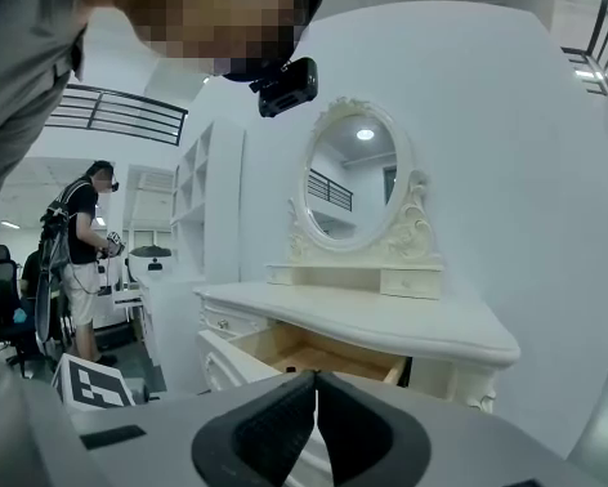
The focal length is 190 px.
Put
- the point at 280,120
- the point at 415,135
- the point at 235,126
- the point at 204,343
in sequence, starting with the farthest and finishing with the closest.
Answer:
the point at 235,126 > the point at 280,120 > the point at 415,135 > the point at 204,343

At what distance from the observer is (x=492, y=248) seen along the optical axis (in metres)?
0.449

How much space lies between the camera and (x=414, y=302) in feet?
1.387

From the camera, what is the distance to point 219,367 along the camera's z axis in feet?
0.854

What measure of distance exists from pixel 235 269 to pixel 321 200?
0.779 m

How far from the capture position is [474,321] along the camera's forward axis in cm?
24.2

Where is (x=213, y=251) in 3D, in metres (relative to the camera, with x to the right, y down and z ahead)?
(-0.589, 0.043, 1.211)

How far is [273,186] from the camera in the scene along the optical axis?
1156 millimetres

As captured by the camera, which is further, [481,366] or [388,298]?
[388,298]

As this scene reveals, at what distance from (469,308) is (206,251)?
1.302 m

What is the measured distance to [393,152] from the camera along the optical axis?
0.695 metres

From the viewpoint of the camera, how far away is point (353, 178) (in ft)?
2.668

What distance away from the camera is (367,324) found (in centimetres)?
27.8

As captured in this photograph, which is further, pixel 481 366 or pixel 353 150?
pixel 353 150

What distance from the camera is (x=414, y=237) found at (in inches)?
23.32

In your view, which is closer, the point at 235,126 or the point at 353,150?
the point at 353,150

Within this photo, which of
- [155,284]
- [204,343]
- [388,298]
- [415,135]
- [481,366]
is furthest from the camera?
[155,284]

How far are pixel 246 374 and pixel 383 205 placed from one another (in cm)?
70.2

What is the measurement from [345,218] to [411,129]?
444 millimetres

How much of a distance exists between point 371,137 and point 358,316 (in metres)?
0.755

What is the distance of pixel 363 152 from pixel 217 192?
96.0 cm

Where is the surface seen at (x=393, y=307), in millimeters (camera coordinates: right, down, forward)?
(195, 135, 381)

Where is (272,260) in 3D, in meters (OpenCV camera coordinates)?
(-0.181, 0.098, 1.106)
